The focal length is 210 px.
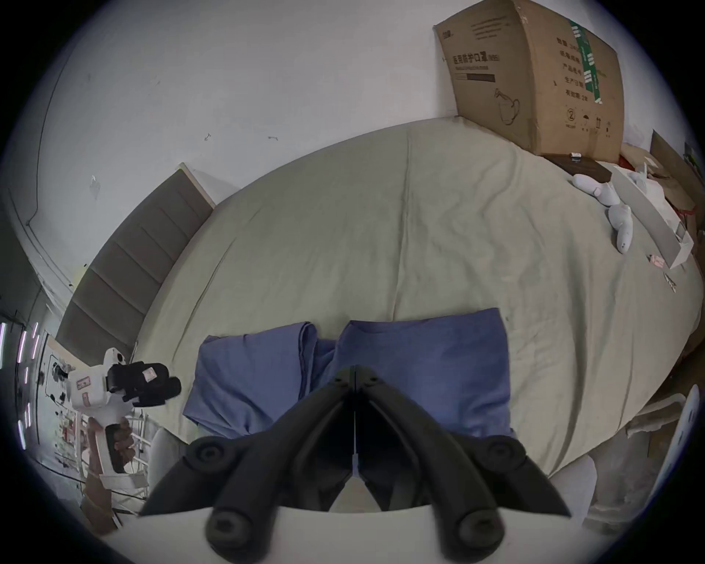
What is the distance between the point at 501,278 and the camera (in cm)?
21.3

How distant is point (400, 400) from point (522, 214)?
1.161 ft

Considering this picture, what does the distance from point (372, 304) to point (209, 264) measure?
536mm

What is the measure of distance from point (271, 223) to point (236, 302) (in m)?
0.252

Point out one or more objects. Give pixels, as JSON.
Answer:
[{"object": "shirt", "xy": [439, 359]}, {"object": "padded headboard", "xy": [126, 267]}]

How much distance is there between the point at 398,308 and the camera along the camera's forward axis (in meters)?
0.241

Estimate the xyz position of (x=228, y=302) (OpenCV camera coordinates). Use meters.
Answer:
(-0.247, 0.040, 0.371)

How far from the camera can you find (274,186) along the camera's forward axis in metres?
0.742

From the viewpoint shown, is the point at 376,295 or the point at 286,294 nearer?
the point at 376,295

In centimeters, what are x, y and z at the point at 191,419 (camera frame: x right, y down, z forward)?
(-26.4, 22.5, 22.3)

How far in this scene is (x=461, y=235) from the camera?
0.274m

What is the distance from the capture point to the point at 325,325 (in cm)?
26.2

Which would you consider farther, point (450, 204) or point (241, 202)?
point (241, 202)

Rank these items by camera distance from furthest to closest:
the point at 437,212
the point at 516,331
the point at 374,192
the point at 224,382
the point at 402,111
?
1. the point at 402,111
2. the point at 374,192
3. the point at 437,212
4. the point at 224,382
5. the point at 516,331

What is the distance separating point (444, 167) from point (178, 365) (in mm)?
736

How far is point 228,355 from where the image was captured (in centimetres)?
28.1

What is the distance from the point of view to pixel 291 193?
0.604 meters

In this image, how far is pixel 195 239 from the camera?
80.7cm
